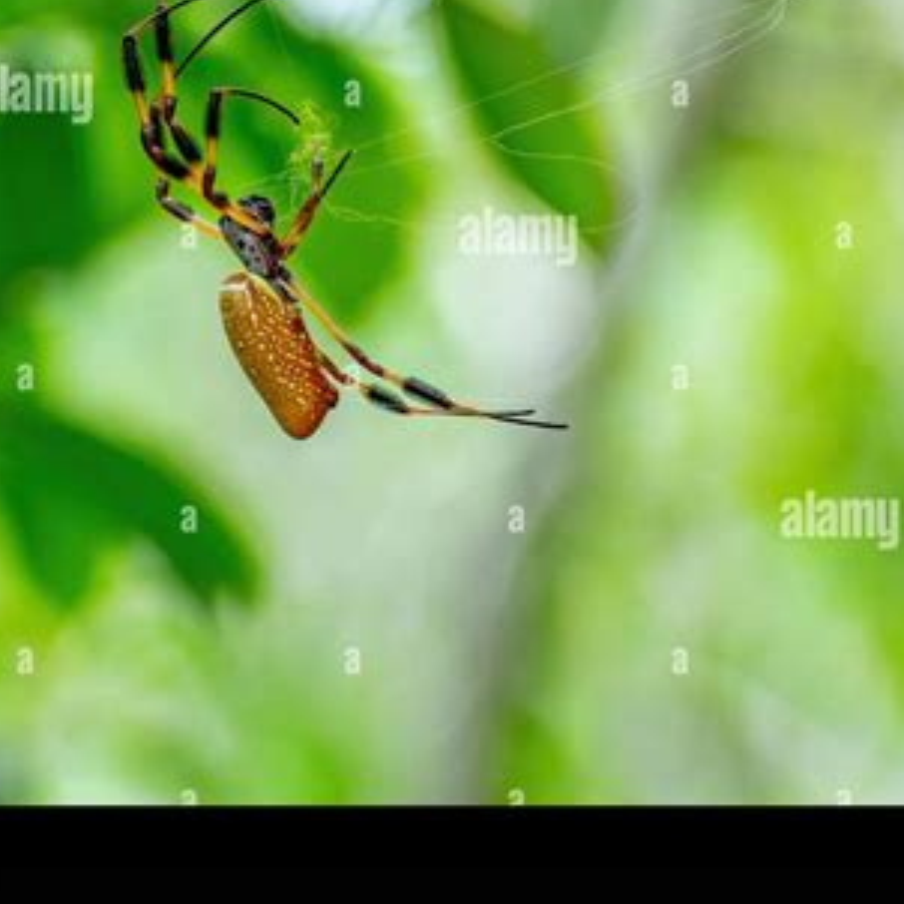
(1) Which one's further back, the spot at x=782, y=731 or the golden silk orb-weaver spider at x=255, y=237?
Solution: The spot at x=782, y=731 is further.
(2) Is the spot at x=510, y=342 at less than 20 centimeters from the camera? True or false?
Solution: False.
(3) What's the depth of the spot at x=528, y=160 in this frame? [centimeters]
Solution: The spot at x=528, y=160 sits about 35 centimeters away.
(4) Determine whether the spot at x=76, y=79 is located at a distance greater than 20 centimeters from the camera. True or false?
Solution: True.
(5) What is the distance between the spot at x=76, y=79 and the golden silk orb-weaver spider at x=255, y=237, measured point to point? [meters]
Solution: Estimated: 0.03 meters.
